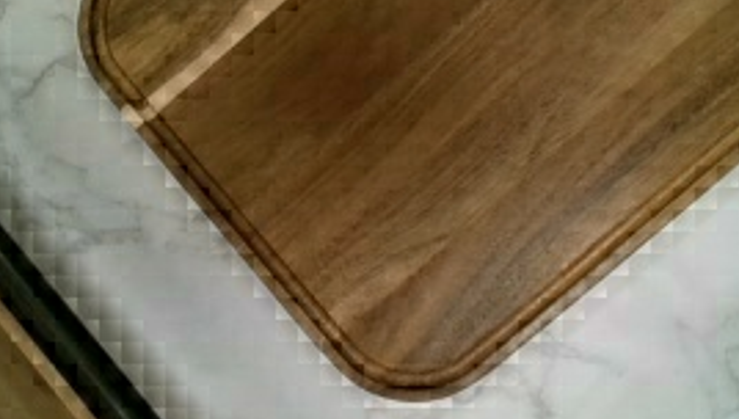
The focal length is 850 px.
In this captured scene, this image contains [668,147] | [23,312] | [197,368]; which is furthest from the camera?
[197,368]

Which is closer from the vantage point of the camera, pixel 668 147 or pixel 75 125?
pixel 668 147

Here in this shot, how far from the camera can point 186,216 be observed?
18.87 inches

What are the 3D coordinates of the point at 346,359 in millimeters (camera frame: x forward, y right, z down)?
(449, -12, 79)

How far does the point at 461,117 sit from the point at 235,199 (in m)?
0.129

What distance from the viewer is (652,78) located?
0.437 meters

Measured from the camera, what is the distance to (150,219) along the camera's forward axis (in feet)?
1.579

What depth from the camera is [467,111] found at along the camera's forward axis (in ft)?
1.467

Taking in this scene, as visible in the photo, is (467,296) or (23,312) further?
(467,296)

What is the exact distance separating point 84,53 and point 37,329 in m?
0.168

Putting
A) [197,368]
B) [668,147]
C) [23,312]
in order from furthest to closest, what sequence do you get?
[197,368] → [668,147] → [23,312]

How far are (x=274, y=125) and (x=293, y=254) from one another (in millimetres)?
71

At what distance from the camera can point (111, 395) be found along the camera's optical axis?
386 millimetres

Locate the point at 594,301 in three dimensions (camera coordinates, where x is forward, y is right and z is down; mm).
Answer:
(450, 119, 49)

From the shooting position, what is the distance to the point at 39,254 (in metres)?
0.488

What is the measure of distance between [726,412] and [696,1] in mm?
213

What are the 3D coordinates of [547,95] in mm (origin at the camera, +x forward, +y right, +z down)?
(443, 93, -60)

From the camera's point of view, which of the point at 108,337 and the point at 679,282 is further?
the point at 108,337

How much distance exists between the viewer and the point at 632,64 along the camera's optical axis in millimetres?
438

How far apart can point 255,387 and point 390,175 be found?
0.451 ft

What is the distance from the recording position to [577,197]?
0.438 m

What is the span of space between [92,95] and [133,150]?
40 millimetres

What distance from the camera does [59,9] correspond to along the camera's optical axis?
1.613 ft
